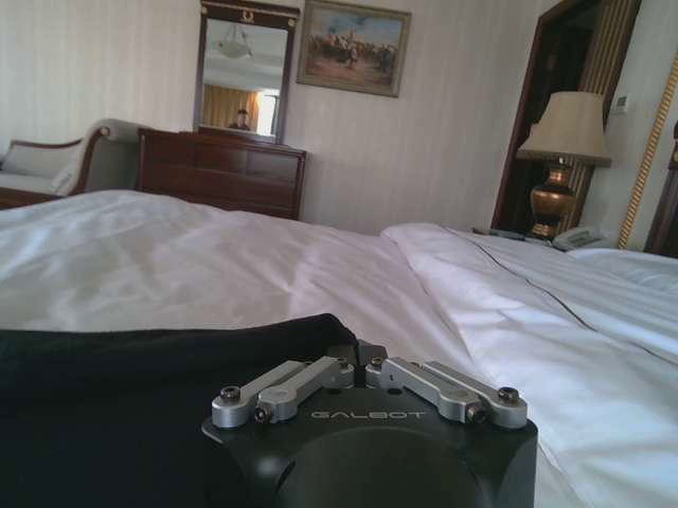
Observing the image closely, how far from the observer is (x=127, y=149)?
2.84 meters

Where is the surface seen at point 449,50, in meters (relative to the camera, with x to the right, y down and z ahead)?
(0.868, -1.569, 3.122)

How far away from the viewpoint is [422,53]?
312.7cm

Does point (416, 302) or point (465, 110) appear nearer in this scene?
point (416, 302)

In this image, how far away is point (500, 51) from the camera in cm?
312.5

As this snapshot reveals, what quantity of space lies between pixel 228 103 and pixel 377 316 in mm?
2973

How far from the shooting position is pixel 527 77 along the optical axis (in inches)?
121.24

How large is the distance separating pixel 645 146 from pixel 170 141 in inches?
106.26

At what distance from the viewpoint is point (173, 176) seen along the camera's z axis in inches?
112.61

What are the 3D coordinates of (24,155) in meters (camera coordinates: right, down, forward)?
(-2.384, -0.787, 3.159)

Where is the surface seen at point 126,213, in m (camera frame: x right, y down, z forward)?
(-0.528, -0.112, 1.046)

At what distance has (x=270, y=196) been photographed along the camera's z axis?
289.5 centimetres

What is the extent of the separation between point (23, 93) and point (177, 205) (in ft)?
9.47

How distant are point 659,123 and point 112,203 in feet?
6.99

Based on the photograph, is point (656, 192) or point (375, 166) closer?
point (656, 192)

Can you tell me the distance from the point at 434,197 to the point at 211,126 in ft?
6.07

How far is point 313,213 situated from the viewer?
11.098 feet

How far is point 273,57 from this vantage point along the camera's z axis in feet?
10.14

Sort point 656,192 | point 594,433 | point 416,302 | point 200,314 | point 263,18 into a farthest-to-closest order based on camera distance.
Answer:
point 263,18
point 656,192
point 416,302
point 200,314
point 594,433

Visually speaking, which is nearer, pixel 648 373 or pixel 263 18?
pixel 648 373

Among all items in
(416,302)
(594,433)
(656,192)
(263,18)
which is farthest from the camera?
(263,18)

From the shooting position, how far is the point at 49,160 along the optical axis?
3.17 m

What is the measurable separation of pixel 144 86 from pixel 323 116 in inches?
54.87
